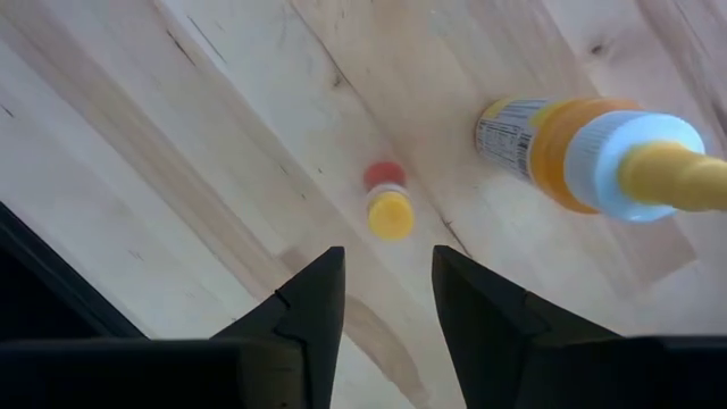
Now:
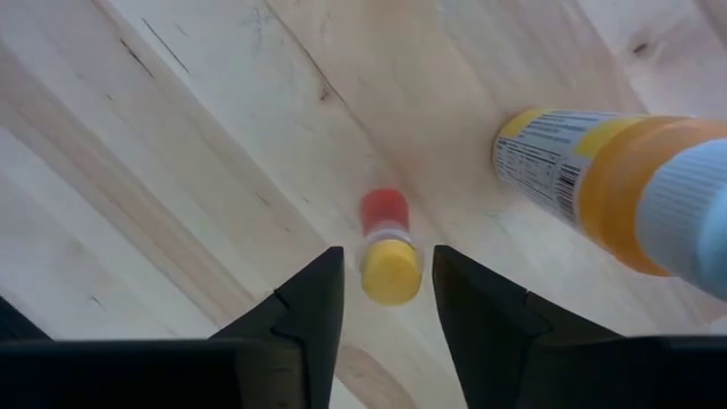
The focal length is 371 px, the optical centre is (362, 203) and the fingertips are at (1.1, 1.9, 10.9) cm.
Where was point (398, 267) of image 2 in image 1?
[397, 211]
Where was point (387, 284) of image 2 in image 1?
[387, 223]
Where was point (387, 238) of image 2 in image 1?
[388, 190]
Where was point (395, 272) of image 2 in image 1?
[394, 214]
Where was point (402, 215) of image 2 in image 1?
[400, 182]
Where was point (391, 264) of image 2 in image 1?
[391, 208]
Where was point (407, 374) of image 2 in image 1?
[399, 323]
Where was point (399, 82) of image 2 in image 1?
[399, 72]
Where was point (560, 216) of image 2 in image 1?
[520, 175]
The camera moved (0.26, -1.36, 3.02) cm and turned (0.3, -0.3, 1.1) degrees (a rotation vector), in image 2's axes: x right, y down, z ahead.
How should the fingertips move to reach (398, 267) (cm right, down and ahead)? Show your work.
Same point in image 1: (397, 211)
Lens distortion: small
Corrected for the turn = (397, 211) rotated by (-0.3, 0.3, -1.1) degrees = (399, 212)
Shift in y = 212 - 267 = -55 px
Pixels from centre = 212 - 203 = 9 px
Depth = (focal length × move down - pixels from centre × move ahead) / shift = (371 × (-1.36) - 9 × 3.02) / (-55) = (-504.56 - 27.18) / (-55) = -531.74 / (-55) = 9.7 cm
Right of the camera = (x - centre x) × depth / focal length = (398 - 362) × 9.7 / 371 = 0.9 cm
Down from the camera = (y - centre y) × depth / focal length = (267 - 203) × 9.7 / 371 = 1.7 cm
Offset = (right, down, depth) - fingertips = (0.9, 1.7, 9.7) - (1.1, 1.9, 10.9) = (-0.2, -0.2, -1.2) cm
Between the fingers? yes
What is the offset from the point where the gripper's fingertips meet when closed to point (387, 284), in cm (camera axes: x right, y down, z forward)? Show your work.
Same point in image 1: (387, 223)
Lens distortion: small
Corrected for the turn = (387, 223) rotated by (-0.3, 0.3, -1.1) degrees = (389, 224)
Shift in y = 224 - 284 = -60 px
Pixels from centre = 224 - 203 = 21 px
Depth = (focal length × move down - pixels from centre × move ahead) / shift = (371 × (-1.36) - 21 × 3.02) / (-60) = (-504.56 - 63.42) / (-60) = -567.98 / (-60) = 9.5 cm
Right of the camera = (x - centre x) × depth / focal length = (387 - 362) × 9.5 / 371 = 0.6 cm
Down from the camera = (y - centre y) × depth / focal length = (284 - 203) × 9.5 / 371 = 2.1 cm
Offset = (right, down, depth) - fingertips = (0.6, 2.1, 9.5) - (1.1, 1.9, 10.9) = (-0.5, 0.2, -1.4) cm
Between the fingers? yes
